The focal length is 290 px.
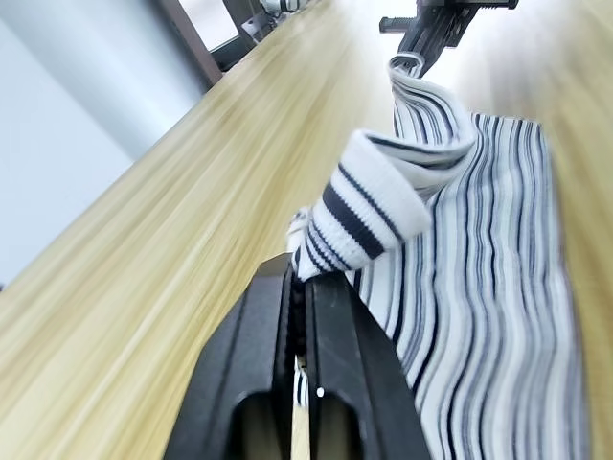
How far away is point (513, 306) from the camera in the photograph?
0.637 ft

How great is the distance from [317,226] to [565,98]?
39.2cm

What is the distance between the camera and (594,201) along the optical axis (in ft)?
0.722

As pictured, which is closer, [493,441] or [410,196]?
[410,196]

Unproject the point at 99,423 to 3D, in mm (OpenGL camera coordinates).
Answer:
(-201, -169, -276)

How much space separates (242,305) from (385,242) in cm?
3.6

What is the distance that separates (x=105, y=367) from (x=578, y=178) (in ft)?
1.628

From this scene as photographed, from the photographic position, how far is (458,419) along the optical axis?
0.165 metres

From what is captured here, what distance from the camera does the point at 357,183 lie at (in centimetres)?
6.8

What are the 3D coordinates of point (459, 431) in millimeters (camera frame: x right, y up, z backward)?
(84, -104, -163)

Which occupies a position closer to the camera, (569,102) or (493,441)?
(493,441)

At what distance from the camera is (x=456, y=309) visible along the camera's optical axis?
190 mm

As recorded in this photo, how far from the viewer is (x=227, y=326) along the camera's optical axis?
6.3 centimetres

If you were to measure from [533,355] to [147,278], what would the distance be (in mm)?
439

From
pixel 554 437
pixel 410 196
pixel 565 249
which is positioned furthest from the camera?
pixel 565 249

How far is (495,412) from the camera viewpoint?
0.538 ft

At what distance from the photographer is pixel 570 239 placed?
0.688ft

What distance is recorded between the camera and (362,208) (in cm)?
6.7

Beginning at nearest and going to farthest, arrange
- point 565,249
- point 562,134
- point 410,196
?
point 410,196
point 565,249
point 562,134

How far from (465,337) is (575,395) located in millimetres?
59

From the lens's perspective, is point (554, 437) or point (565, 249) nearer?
point (554, 437)

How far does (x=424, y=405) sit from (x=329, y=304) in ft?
0.463

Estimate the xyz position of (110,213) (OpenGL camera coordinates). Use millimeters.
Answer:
(-451, 75, -658)
